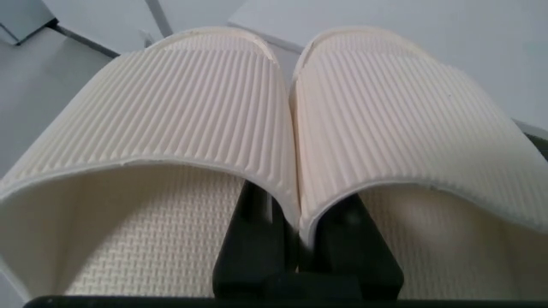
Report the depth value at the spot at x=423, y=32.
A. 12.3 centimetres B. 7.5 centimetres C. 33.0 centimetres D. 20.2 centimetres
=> C
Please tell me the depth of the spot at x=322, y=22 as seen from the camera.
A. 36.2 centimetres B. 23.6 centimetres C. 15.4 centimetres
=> A
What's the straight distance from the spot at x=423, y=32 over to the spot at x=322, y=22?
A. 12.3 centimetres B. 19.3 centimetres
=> A
